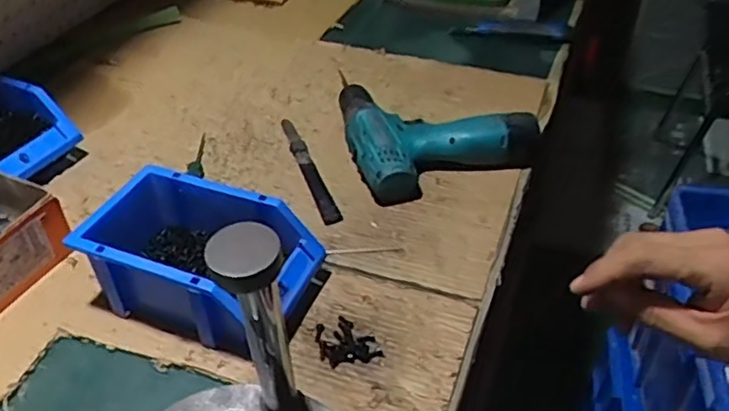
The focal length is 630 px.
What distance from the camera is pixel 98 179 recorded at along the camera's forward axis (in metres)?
0.684

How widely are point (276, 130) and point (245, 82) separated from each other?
11.0cm

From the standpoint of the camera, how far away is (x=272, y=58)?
82.2cm

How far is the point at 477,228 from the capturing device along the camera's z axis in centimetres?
61.2

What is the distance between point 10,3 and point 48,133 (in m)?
0.267

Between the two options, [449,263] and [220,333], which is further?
[449,263]

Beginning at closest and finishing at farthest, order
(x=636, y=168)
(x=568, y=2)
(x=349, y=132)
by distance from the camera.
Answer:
(x=349, y=132), (x=568, y=2), (x=636, y=168)

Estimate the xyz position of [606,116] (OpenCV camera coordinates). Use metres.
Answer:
(0.523, -0.192, 1.352)

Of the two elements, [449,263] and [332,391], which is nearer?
[332,391]

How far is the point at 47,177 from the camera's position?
0.682 m

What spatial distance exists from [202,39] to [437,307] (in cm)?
53.3

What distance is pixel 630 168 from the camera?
1593 mm

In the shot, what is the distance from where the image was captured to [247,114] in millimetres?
757

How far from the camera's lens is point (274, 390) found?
459 mm

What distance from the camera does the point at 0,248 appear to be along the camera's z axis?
1.741 ft

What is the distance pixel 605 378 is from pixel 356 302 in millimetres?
611

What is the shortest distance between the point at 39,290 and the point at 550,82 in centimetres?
64.2

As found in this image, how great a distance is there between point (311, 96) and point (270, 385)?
41.1 centimetres

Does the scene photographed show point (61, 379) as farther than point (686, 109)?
No

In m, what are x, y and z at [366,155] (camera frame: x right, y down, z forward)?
(0.002, -0.051, 0.642)

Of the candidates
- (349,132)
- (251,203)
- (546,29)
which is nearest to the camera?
(251,203)

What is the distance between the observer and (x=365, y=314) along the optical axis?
0.545m

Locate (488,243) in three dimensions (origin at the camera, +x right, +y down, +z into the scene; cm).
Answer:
(11.8, 3.7, 59.6)
